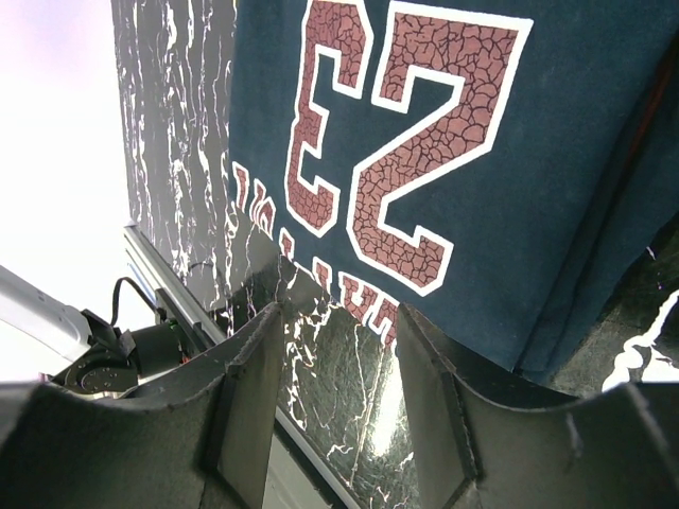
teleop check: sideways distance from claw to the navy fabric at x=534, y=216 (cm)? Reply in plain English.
The horizontal offset in the image from the tool tip to the navy fabric at x=534, y=216 is 6.6 cm to the right.
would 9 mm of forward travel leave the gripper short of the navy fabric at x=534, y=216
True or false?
true
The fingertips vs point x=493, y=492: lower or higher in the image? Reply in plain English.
In the image, the fingertips appear higher than point x=493, y=492.
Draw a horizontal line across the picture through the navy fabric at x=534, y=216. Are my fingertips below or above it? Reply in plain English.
In the picture, the fingertips are below the navy fabric at x=534, y=216.
